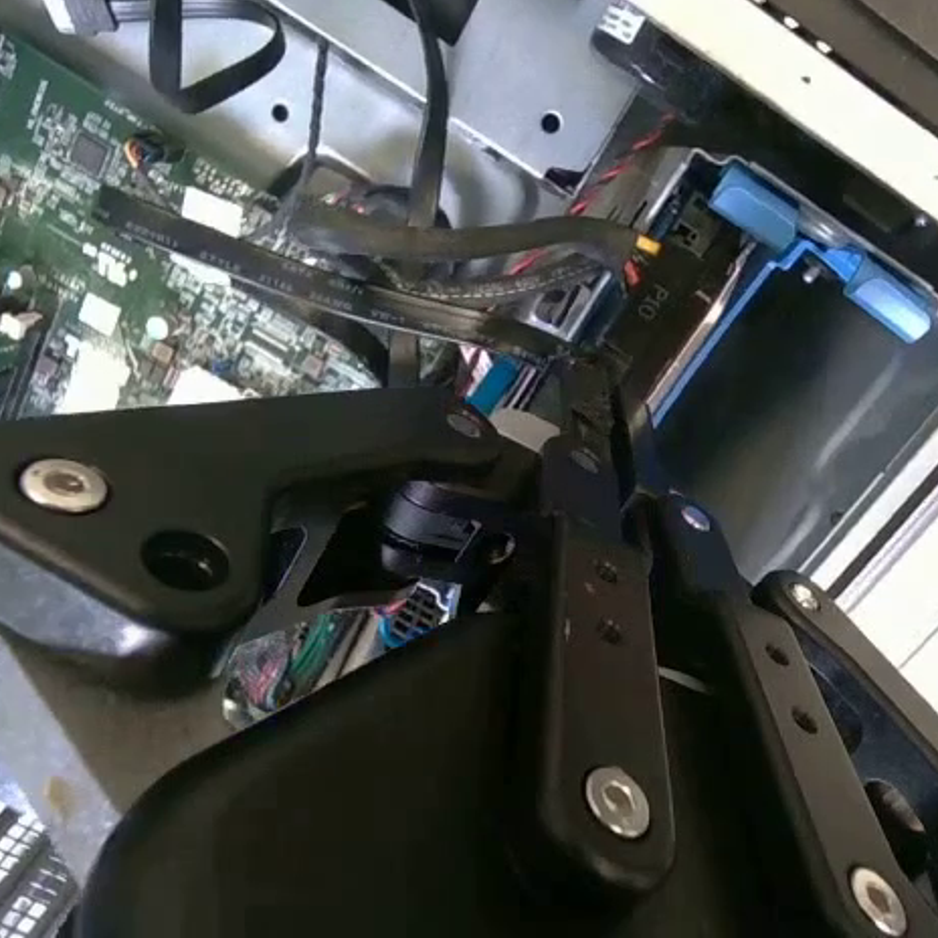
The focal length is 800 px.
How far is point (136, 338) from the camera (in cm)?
30.3
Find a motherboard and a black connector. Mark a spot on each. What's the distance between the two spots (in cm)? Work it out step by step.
Motherboard: pixel (49, 312), depth ≈ 30.0 cm
Black connector: pixel (79, 9), depth ≈ 26.0 cm
Offset in the image plane ≈ 9.9 cm
Depth offset = 30.0 - 26.0 = 4.0 cm
Total distance = √(offset in the image plane² + depth offset²) = √(9.9² + 4.0²) = 10.7 cm
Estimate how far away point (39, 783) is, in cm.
6.3
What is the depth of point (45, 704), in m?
0.062
